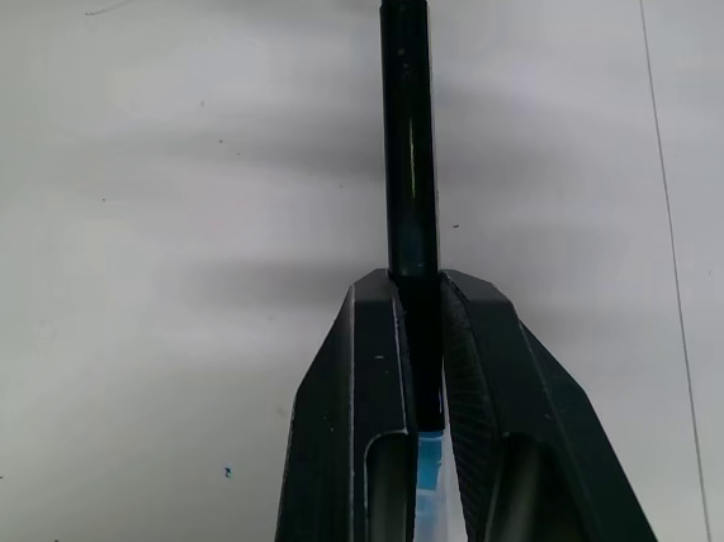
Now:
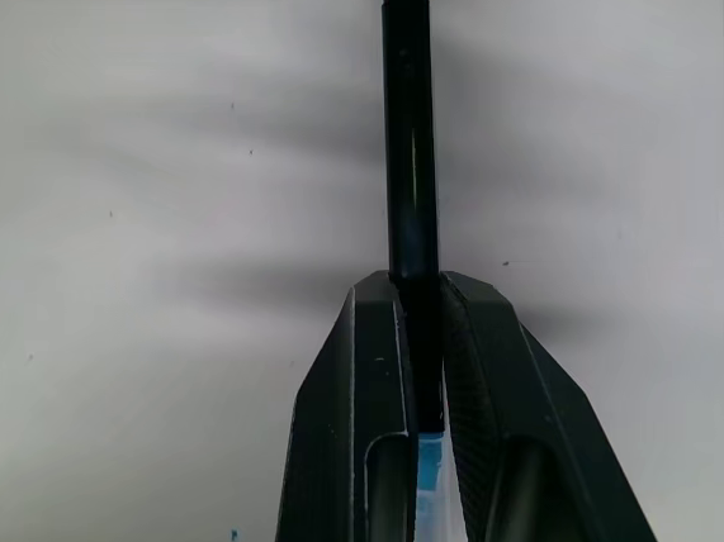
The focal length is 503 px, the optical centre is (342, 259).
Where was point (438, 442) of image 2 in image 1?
on the gripper
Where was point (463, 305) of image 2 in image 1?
on the gripper
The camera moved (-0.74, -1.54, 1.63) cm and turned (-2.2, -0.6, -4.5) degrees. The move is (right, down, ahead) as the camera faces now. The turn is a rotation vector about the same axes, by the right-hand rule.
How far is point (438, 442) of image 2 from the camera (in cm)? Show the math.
In image 1: it moves with the camera, so can't triangulate
Depth ~ 9.4 cm
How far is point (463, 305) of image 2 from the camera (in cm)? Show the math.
In image 1: it moves with the camera, so can't triangulate
Depth ~ 7.7 cm
